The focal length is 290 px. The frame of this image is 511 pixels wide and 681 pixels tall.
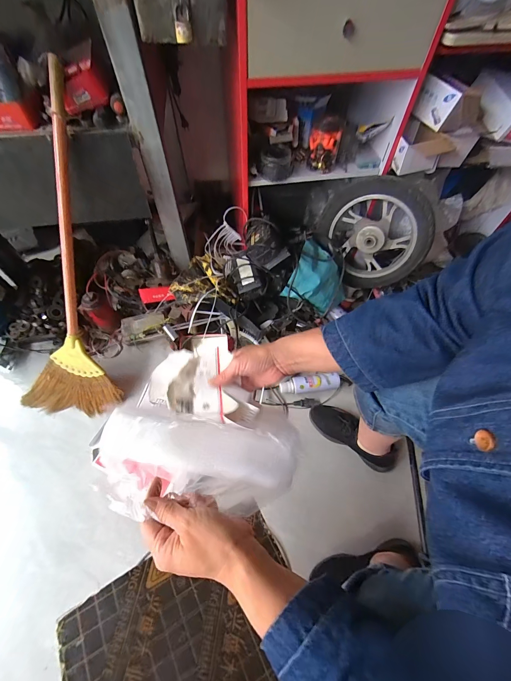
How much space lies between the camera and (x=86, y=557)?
69.2cm

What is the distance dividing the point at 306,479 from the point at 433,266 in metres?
0.902

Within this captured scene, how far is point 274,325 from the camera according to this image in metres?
0.865

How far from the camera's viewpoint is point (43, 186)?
28.10 inches

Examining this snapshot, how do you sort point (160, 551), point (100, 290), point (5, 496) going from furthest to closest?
point (100, 290) → point (5, 496) → point (160, 551)

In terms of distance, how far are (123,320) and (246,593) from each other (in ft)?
2.993

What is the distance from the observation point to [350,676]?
0.217 m

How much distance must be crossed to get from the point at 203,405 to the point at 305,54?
2.977ft

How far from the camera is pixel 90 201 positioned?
71.1cm

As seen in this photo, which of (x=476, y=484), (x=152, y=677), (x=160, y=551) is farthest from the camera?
(x=152, y=677)

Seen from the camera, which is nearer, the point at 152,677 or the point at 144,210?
the point at 152,677

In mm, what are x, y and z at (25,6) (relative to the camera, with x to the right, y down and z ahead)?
(-543, -789, 676)

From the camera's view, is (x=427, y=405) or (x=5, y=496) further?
(x=5, y=496)

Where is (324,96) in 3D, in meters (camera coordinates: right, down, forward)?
(0.195, -0.689, 0.810)

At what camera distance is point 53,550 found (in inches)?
27.62

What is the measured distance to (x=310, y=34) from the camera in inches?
26.59

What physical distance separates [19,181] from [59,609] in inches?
39.31

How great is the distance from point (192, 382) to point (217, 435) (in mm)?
93

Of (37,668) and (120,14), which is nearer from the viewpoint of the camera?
(120,14)

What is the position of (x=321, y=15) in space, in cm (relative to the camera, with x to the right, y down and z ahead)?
(14.3, -70.8, 62.3)

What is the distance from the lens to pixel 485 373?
9.59 inches

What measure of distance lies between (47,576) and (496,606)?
912 mm

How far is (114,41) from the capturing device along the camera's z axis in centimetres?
54.3
